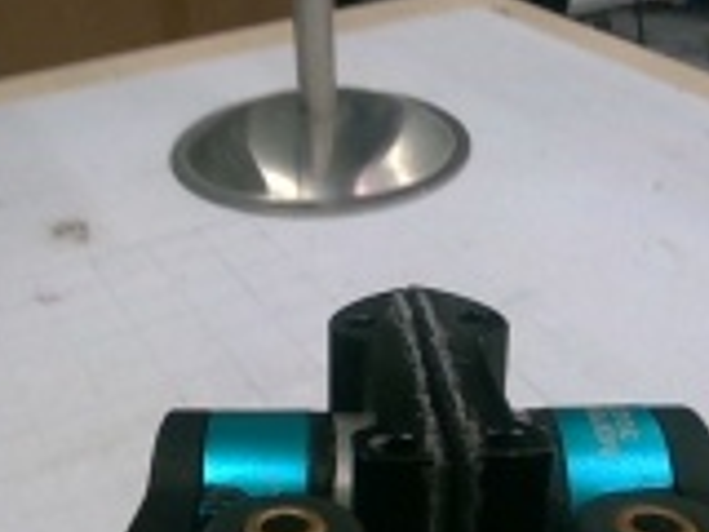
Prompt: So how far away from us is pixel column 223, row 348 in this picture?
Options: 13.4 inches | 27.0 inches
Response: 13.4 inches

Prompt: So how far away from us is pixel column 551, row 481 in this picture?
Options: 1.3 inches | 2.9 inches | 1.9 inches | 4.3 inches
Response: 2.9 inches

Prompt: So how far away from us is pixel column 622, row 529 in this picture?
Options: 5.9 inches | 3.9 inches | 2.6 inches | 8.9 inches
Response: 2.6 inches

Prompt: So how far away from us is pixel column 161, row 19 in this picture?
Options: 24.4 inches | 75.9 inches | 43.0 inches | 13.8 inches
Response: 75.9 inches

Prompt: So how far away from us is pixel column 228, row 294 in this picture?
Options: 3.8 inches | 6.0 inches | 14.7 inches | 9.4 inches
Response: 14.7 inches

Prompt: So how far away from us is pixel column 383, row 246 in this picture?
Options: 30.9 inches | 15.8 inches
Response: 15.8 inches

